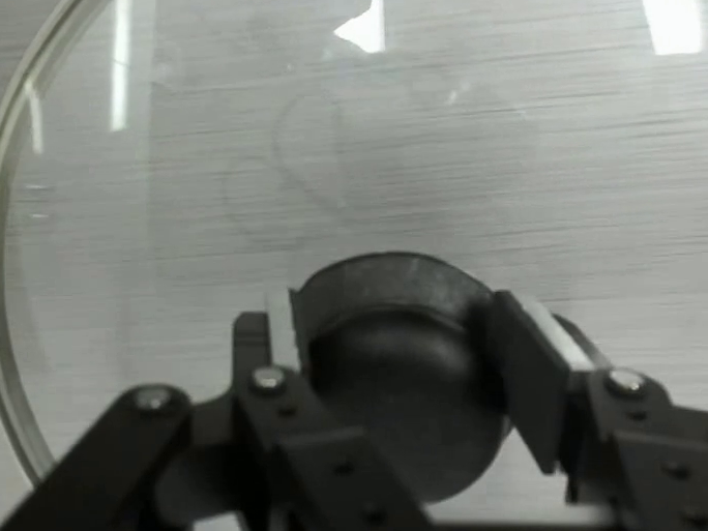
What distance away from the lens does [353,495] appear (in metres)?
0.093

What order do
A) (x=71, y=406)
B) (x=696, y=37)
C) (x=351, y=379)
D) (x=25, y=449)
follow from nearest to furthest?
(x=351, y=379) → (x=25, y=449) → (x=696, y=37) → (x=71, y=406)

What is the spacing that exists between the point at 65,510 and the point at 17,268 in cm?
25.9

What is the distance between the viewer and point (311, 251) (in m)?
0.318

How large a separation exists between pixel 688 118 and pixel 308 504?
26.4 cm

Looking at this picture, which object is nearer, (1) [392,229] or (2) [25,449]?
(2) [25,449]

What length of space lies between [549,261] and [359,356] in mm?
179

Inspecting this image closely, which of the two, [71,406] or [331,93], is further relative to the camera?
[71,406]

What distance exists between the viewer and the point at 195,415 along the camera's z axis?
122mm

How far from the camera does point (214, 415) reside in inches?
4.86

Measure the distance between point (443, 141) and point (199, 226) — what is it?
10.6cm

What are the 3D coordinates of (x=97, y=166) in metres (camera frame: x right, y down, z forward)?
(-0.109, -0.042, 0.313)

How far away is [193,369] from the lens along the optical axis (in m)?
0.329

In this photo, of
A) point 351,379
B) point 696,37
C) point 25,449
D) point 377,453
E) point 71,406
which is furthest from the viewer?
point 71,406

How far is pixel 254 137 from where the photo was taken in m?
0.310

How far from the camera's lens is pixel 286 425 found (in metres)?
0.113

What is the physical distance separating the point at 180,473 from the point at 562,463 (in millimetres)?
71

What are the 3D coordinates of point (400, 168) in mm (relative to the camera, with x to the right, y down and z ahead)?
(18, -39, 311)

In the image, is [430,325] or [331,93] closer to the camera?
[430,325]

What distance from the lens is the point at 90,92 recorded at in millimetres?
307

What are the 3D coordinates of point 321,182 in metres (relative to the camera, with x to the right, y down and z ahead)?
(-0.014, -0.034, 0.313)

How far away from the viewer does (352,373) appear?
6.21 inches

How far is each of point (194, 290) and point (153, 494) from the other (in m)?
0.225
